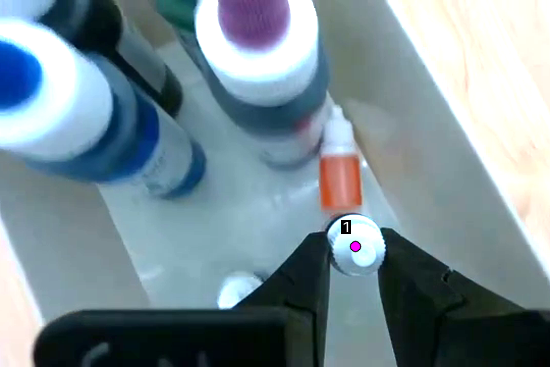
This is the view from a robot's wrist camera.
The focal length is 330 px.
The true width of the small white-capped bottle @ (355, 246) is 1.4 centimetres.
